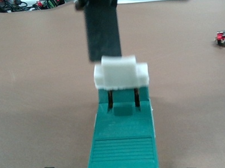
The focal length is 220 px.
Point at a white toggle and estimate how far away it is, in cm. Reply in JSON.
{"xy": [121, 73], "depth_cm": 17.3}
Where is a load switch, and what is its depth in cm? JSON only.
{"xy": [123, 141], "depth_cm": 14.7}
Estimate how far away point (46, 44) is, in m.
0.402
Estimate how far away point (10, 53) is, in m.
0.377
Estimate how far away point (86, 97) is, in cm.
25.0
